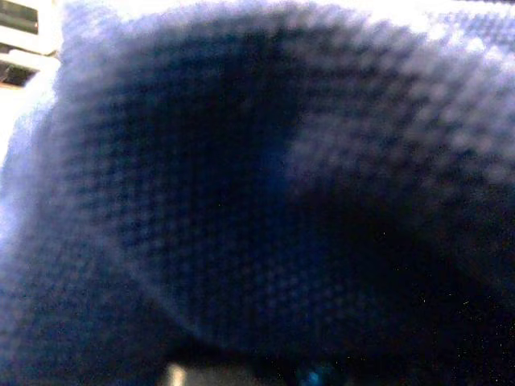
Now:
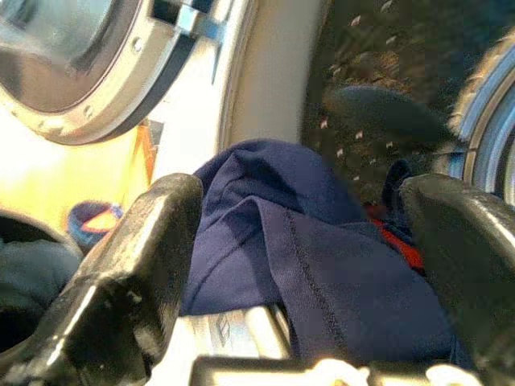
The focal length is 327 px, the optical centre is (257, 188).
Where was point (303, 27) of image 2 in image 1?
out of view
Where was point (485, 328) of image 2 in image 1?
on the gripper
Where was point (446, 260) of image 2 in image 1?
on the gripper
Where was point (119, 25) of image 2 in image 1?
out of view
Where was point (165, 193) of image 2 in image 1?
moved
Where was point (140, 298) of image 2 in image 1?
on the gripper
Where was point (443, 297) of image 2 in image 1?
on the gripper
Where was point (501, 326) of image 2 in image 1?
on the gripper
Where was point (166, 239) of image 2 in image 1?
on the gripper
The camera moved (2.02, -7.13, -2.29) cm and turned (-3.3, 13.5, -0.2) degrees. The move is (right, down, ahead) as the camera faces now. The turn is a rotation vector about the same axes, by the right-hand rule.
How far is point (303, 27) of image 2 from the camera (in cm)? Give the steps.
Same point in image 1: out of view, so can't triangulate
Depth ≈ 26.6 cm
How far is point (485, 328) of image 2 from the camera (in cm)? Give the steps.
Same point in image 1: it moves with the camera, so can't triangulate
Depth ≈ 6.6 cm
